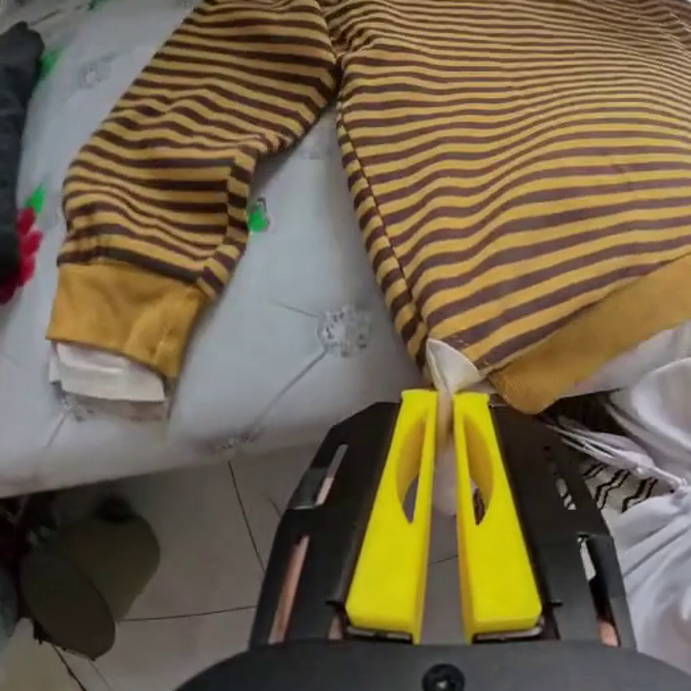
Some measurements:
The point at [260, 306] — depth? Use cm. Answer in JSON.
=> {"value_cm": 21.1}
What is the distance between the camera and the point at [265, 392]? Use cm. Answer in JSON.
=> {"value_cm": 21.0}
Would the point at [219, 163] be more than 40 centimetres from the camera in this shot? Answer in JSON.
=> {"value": false}
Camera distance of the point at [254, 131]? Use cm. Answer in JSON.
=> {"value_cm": 21.7}
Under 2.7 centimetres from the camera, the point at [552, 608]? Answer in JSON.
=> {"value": false}
